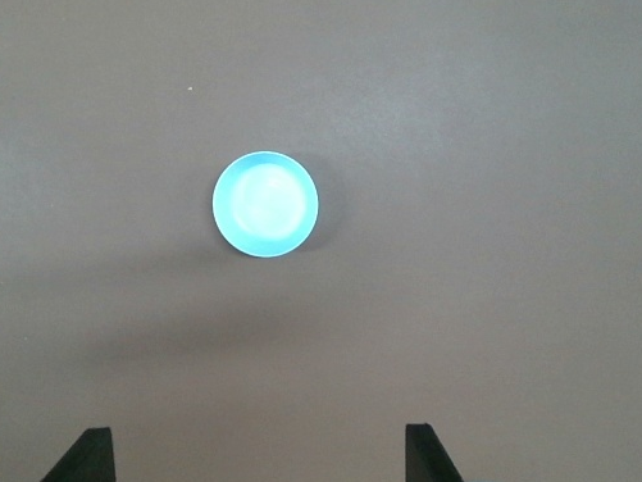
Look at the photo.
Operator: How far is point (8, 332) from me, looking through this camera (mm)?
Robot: 621 millimeters
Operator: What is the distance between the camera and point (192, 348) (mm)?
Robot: 630 millimeters
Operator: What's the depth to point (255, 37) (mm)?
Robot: 580 millimeters
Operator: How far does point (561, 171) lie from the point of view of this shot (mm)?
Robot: 610 millimeters
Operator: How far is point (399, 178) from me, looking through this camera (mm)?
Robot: 607 millimeters
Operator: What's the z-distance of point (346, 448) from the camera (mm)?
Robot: 653 millimeters
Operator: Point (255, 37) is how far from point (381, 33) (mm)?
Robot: 146 millimeters
